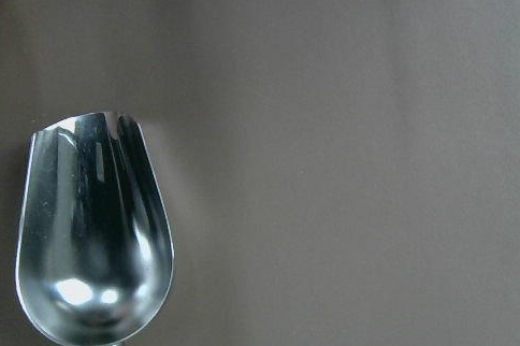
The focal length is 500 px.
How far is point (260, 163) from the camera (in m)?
0.336
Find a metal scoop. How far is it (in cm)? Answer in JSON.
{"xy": [96, 253], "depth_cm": 31.4}
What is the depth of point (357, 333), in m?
0.343
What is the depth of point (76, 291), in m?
0.308
